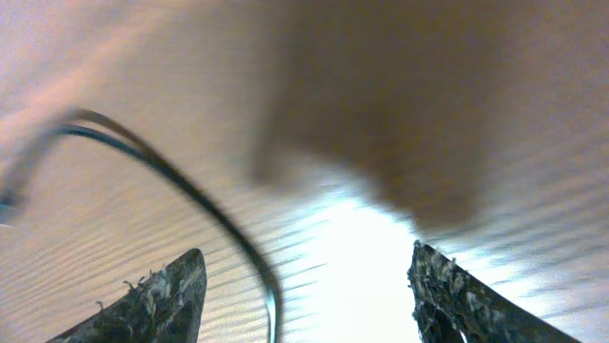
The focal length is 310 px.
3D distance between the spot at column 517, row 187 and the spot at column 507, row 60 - 38 mm
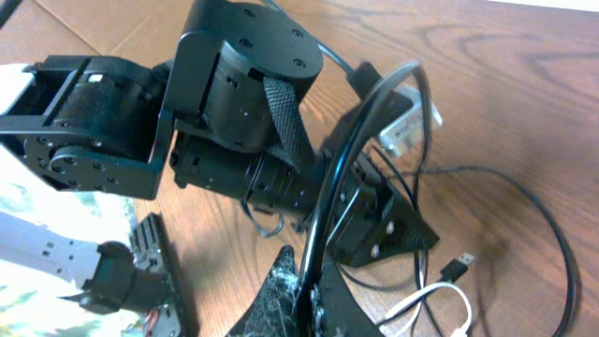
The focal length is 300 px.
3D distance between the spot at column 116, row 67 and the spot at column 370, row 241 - 187 mm
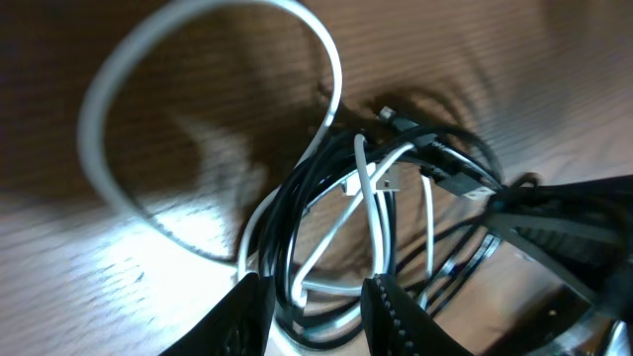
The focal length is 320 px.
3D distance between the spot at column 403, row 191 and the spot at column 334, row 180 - 56 mm
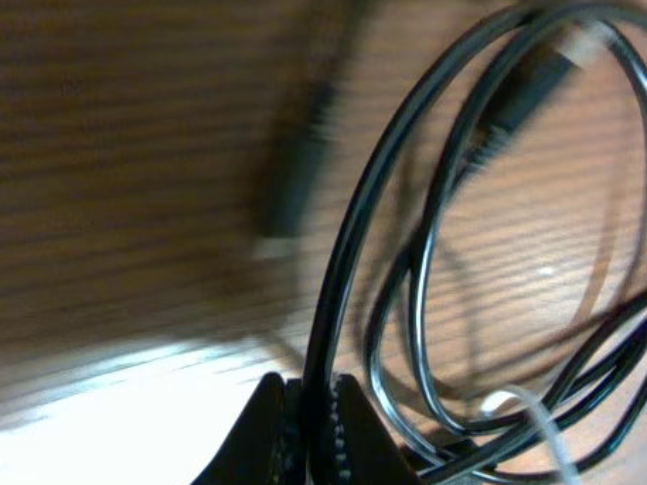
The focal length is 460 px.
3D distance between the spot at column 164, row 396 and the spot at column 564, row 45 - 132 mm
